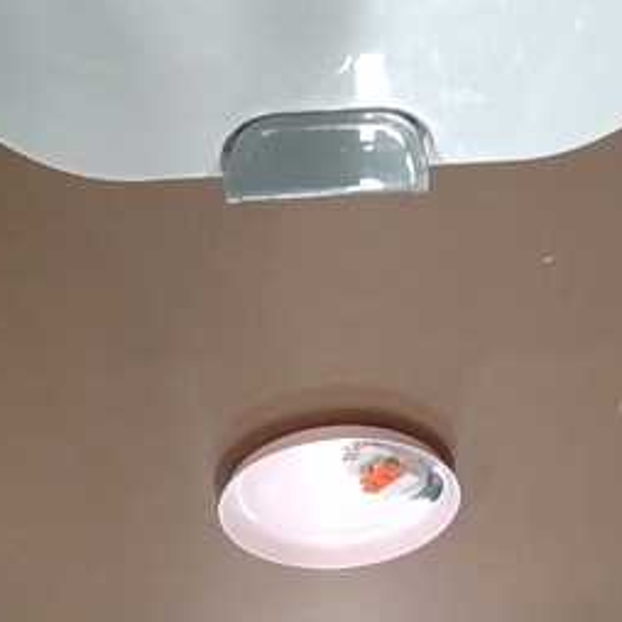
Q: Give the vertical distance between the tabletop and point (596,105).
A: 15 cm
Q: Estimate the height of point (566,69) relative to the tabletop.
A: 15 cm
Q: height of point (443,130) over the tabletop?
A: 15 cm
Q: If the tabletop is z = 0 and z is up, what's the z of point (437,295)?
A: 0 cm
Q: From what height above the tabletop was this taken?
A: 39 cm
